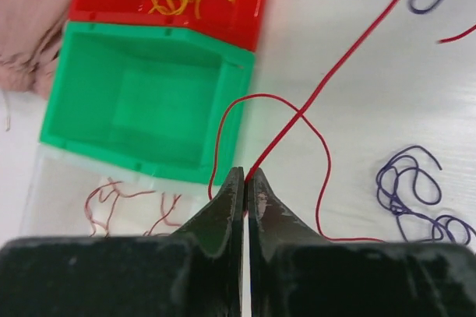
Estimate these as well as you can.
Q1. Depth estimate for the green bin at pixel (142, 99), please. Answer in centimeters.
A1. 37.2cm

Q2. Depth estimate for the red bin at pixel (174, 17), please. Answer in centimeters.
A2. 27.2cm

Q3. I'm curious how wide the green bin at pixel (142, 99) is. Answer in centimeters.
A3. 11.8cm

